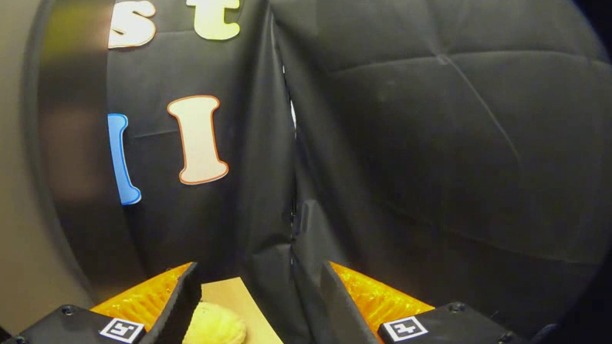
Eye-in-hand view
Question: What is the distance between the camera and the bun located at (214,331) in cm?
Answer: 39.9

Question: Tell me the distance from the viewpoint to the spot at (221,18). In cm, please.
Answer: 63.4

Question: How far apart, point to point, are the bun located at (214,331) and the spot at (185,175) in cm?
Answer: 48.8

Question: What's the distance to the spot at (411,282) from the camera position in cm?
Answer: 52.6

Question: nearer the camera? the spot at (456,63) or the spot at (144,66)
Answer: spot at (456,63)

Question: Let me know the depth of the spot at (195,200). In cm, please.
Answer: 68.8

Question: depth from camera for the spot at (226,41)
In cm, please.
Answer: 66.3

